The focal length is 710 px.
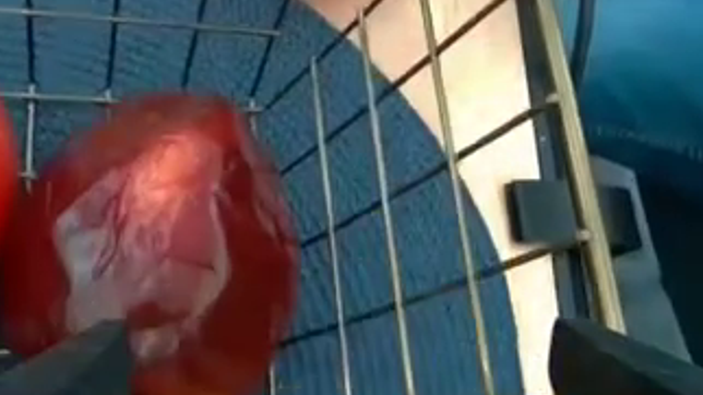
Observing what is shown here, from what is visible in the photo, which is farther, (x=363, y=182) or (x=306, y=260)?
(x=363, y=182)

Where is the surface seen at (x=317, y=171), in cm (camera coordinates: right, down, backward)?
(-1.3, -0.9, -25.8)

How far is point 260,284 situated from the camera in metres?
0.167

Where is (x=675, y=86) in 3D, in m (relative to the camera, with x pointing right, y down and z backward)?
(0.255, -0.088, -0.598)

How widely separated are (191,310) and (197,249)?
0.045 ft

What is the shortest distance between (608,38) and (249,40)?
1.344ft

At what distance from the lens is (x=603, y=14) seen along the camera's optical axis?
0.594 m

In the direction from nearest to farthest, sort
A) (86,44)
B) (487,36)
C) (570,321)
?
(570,321), (86,44), (487,36)

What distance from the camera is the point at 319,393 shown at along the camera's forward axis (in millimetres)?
230

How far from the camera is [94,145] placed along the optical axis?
164 millimetres

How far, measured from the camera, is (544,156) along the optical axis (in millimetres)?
305

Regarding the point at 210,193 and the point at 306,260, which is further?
the point at 306,260

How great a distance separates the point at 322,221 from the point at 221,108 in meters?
0.081

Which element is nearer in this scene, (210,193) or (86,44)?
(210,193)

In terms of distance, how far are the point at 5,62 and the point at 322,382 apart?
15.2 centimetres

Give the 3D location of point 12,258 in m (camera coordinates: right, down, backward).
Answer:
(-0.081, 0.015, -0.161)

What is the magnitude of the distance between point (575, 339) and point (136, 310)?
92 millimetres

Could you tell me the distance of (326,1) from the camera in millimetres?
289

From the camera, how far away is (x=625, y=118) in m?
0.616

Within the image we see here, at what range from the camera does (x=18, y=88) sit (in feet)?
0.750

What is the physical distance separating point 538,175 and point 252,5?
0.440 feet

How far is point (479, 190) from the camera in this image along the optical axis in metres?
0.287

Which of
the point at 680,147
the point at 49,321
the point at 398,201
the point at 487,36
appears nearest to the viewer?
the point at 49,321
